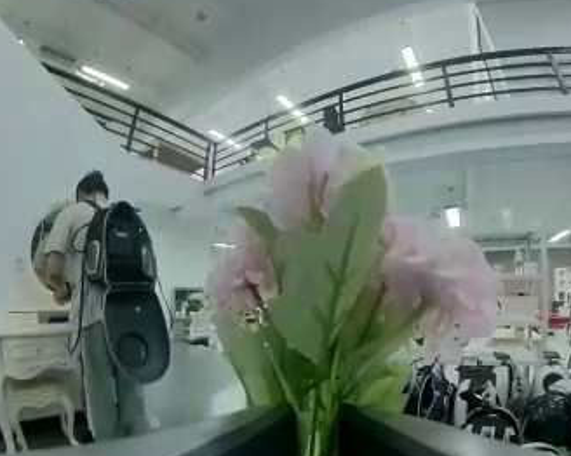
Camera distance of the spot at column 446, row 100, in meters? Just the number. 2.51
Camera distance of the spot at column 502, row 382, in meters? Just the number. 1.29
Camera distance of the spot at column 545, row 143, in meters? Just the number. 1.71
